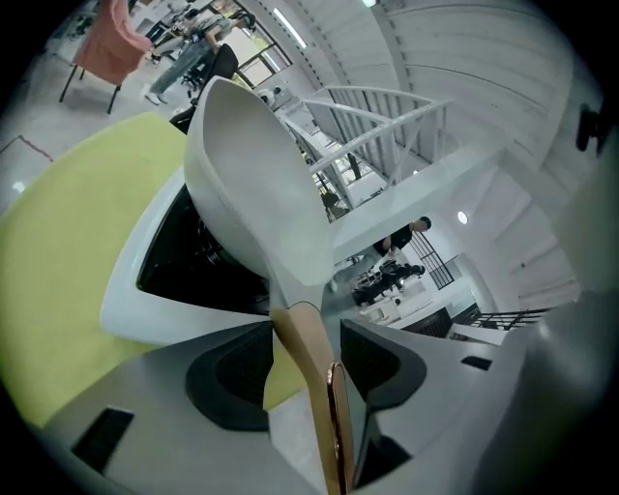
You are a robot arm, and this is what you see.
Judging by eye, the spot at (439,233) is 5.02 m from the camera.
Judging by eye, the spot at (438,216) is 5.17 m from the camera.
Judging by eye, the spot at (353,216) is 1.02 m from the camera.
Judging by eye, the spot at (327,242) is 0.29 m from the camera.
Judging by eye, the spot at (373,239) is 1.05 m from the camera.
